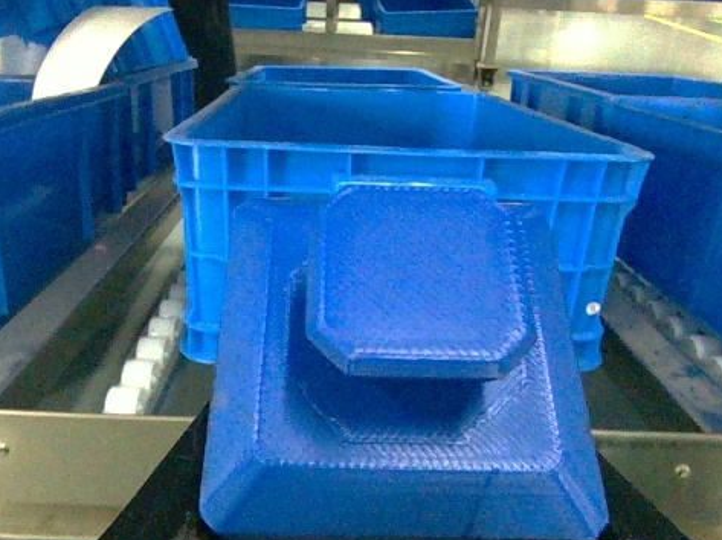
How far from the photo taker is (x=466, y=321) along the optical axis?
0.06 metres

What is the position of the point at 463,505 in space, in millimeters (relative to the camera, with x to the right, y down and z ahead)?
(10, 24, 64)

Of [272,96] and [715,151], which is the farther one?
[272,96]

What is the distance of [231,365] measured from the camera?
0.217 feet

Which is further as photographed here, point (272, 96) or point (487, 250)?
point (272, 96)

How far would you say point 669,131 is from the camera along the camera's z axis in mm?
609

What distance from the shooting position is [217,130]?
0.53 m

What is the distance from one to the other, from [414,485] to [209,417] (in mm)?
24

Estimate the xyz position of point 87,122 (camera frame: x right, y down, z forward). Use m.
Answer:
(-0.285, -0.154, 0.629)

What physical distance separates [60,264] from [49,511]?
280 mm

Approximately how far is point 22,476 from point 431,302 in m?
0.39

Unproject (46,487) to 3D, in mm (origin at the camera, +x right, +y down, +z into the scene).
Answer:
(-193, 134, 365)

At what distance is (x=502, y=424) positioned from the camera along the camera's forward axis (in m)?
0.06

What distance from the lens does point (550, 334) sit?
0.07 metres

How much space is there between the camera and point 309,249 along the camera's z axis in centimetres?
6.5

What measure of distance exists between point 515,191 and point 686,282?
0.27 meters

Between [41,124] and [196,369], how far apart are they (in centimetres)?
25.1

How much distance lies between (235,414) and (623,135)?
743 millimetres

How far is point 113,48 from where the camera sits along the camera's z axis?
68.0cm

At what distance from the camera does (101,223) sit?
2.243 feet

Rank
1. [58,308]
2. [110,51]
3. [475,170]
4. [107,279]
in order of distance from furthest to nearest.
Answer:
[110,51] > [107,279] > [58,308] > [475,170]

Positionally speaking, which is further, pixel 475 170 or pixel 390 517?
pixel 475 170

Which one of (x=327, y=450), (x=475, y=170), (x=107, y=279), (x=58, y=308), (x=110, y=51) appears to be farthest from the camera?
(x=110, y=51)
